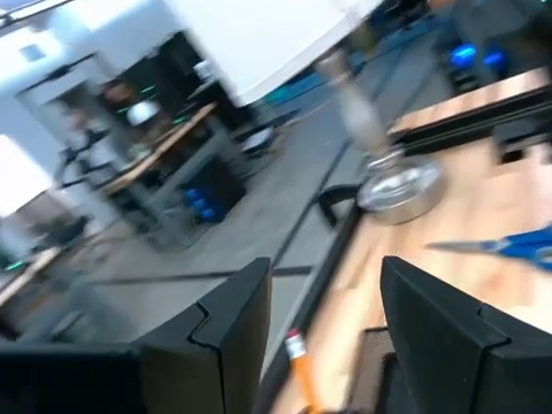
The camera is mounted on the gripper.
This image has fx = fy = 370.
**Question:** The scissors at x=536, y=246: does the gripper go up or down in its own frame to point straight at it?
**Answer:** It's down in the gripper's frame.

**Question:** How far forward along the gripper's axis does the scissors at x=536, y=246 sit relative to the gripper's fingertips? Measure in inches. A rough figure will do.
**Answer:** Roughly 9 in ahead of the tips.

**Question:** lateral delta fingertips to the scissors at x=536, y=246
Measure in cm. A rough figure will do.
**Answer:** About 23 cm to the right, I think.

